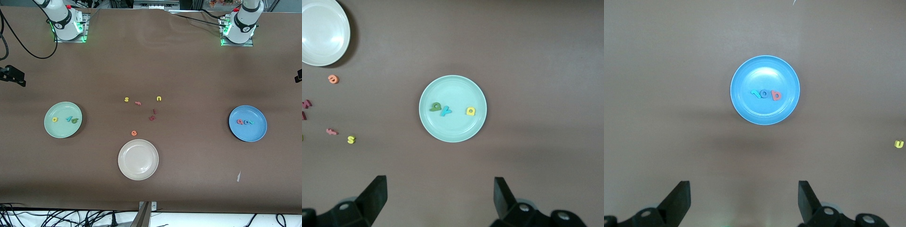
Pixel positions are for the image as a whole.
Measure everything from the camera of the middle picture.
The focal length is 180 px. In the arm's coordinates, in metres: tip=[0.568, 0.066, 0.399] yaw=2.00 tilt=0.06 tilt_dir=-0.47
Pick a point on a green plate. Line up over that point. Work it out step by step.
Green plate: at (458, 133)
Going straight down, the gripper lands at: (455, 114)
Error right in the image ≈ 0.007 m
Error up in the image ≈ -0.058 m
Image right, in the arm's axes = (cos(yaw), sin(yaw)) = (cos(2.00), sin(2.00)) = (-0.416, 0.909)
Image up, in the arm's axes = (-sin(yaw), cos(yaw)) = (-0.909, -0.416)
Move = error right × image right + error up × image up = 0.007 × (-0.416, 0.909) + (-0.058) × (-0.909, -0.416) = (0.050, 0.030) m
Target = tip + move = (0.568, 0.066) + (0.050, 0.030) = (0.618, 0.096) m
Distance to move = √(0.050² + 0.030²) = 0.058 m
Lined up before moving (within 0.02 m)? 0.058 ≥ 0.02, so no
